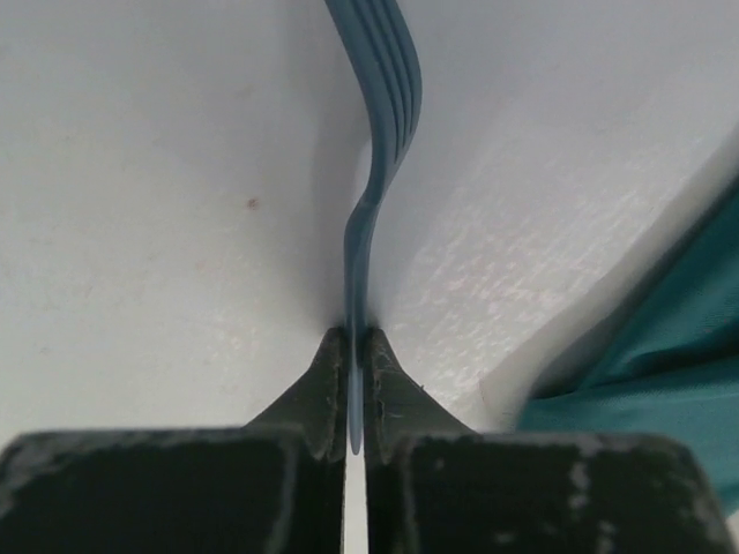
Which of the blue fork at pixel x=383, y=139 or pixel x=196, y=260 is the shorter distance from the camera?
The blue fork at pixel x=383, y=139

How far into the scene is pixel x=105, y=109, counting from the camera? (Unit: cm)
Roughly 9.9 cm

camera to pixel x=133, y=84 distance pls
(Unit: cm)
Roughly 9.6 cm

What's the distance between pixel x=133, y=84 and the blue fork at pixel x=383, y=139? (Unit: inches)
Roughly 2.0 in

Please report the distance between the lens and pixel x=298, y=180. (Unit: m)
Roughly 0.111 m

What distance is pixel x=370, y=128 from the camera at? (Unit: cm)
Roughly 10.0 cm

